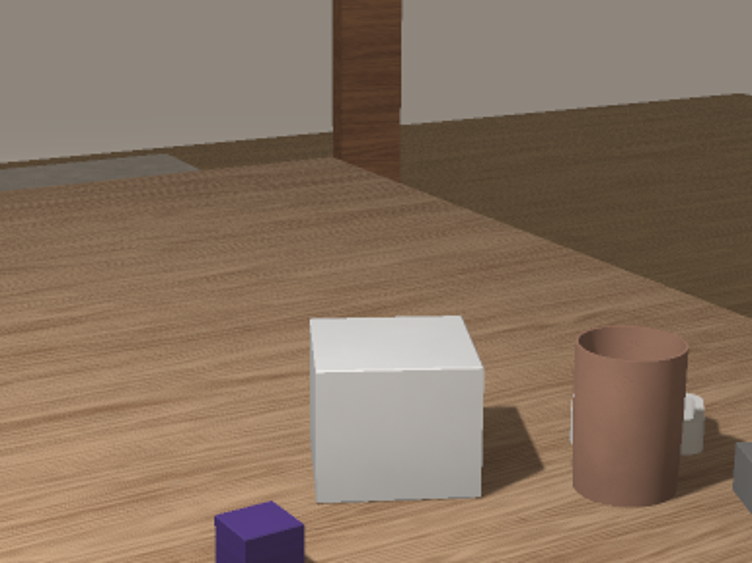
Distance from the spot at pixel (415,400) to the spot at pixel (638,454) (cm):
11.0
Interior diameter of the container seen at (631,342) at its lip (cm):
5.3
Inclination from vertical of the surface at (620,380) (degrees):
0
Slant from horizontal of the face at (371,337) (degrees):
0
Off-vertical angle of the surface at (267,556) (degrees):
0
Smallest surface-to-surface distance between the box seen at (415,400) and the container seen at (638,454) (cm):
4.7
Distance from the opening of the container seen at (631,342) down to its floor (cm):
6.8
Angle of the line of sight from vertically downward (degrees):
74
